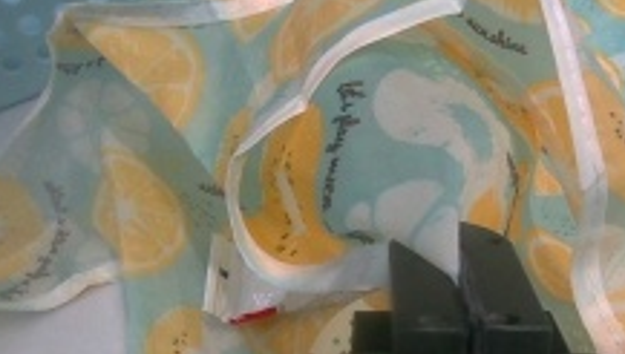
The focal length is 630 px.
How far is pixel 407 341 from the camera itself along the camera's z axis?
7.8 cm

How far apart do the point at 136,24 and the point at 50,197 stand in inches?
3.28

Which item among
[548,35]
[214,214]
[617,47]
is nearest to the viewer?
[548,35]

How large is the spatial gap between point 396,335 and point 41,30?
0.257 m

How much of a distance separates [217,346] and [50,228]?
81 millimetres

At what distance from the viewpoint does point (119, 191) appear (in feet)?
0.753

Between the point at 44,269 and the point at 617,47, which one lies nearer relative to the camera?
the point at 44,269

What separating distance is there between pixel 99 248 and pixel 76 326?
3.0 centimetres

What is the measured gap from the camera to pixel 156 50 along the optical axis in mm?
197

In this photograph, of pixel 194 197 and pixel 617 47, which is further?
pixel 617 47

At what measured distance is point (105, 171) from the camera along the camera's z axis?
0.236 meters

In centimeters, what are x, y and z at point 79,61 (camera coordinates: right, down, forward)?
(-7.5, -3.7, 22.0)

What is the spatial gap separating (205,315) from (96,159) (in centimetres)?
6.9

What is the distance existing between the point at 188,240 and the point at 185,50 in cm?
6.9

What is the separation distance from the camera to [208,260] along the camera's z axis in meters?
0.228

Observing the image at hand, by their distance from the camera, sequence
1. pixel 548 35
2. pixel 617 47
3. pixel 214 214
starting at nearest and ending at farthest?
pixel 548 35 → pixel 214 214 → pixel 617 47

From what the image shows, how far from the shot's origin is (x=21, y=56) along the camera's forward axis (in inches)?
11.48

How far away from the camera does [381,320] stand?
89 millimetres

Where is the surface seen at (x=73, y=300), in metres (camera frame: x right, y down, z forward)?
(-0.088, 0.047, 0.242)

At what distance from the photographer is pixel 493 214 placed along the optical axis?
122 millimetres

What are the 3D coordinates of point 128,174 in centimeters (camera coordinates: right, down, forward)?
(-6.4, 0.0, 23.1)

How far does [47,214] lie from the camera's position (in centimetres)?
24.5

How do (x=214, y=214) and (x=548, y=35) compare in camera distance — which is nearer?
(x=548, y=35)
